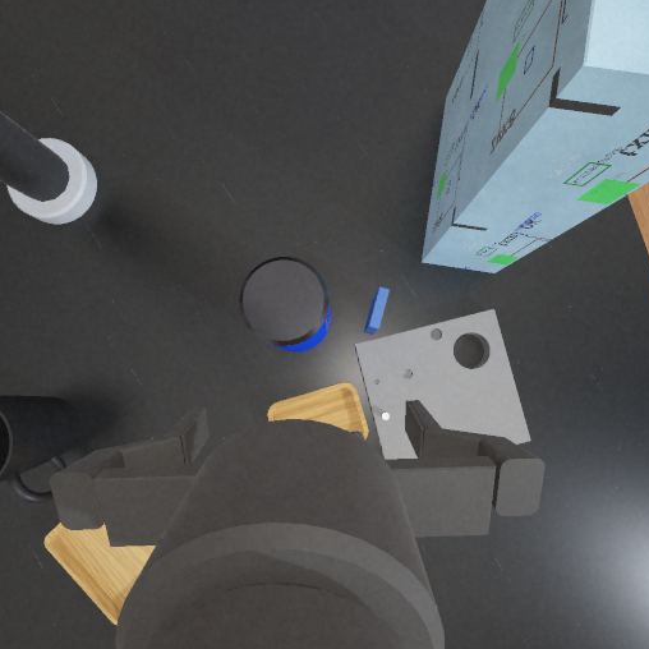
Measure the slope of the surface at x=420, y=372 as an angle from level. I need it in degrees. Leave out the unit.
0
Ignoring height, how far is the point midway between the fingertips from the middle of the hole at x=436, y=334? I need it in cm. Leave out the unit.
13
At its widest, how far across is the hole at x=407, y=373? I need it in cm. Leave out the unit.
1
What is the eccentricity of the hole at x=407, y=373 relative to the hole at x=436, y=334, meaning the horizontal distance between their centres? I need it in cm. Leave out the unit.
5
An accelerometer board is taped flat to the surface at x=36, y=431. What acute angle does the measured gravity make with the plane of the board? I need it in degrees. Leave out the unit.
3
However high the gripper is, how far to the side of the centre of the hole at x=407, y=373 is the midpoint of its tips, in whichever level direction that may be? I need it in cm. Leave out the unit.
9
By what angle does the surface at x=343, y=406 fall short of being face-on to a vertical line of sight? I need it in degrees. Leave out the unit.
0
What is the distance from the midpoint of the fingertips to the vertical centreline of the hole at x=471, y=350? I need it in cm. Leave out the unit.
16
